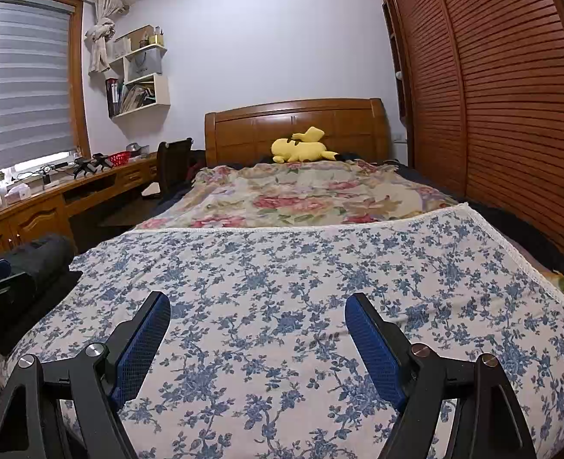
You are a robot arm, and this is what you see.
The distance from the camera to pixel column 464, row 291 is 1.0 feet.
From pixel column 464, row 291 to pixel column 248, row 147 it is 6.0 feet.
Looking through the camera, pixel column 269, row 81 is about 6.1 feet away.
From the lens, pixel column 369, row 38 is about 5.3 feet away.
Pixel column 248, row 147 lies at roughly 6.3 feet from the camera.
